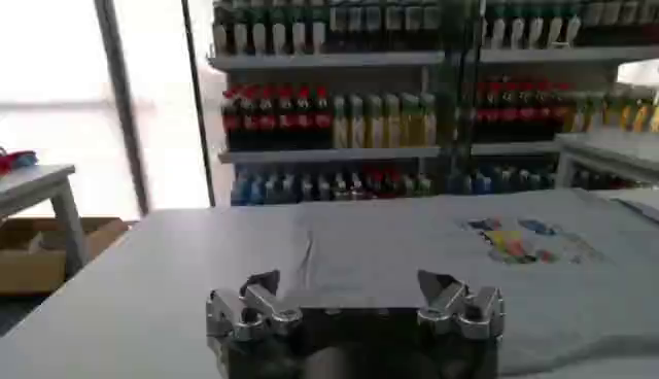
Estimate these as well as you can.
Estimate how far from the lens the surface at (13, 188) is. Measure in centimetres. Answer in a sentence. The z-distance from the camera to the surface at (13, 188) is 79 cm.
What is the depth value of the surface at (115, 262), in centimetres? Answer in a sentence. Along the camera's viewing axis, the surface at (115, 262) is 44 cm out.
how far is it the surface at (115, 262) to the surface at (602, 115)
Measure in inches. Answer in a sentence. A straight line from the surface at (115, 262) to the surface at (602, 115) would be 68 in long.
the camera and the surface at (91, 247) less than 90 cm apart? no
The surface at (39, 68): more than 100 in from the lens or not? no
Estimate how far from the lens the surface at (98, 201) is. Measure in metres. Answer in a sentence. In camera coordinates, the surface at (98, 201) has a depth of 2.07 m.
